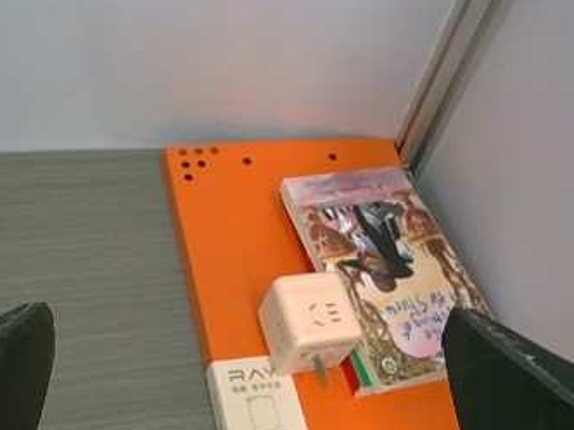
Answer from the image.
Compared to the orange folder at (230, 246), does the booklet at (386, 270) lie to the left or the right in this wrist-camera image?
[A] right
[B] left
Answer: [A]
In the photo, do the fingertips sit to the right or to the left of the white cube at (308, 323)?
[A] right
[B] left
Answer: [B]
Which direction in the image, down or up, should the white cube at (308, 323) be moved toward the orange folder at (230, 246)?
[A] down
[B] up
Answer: [B]
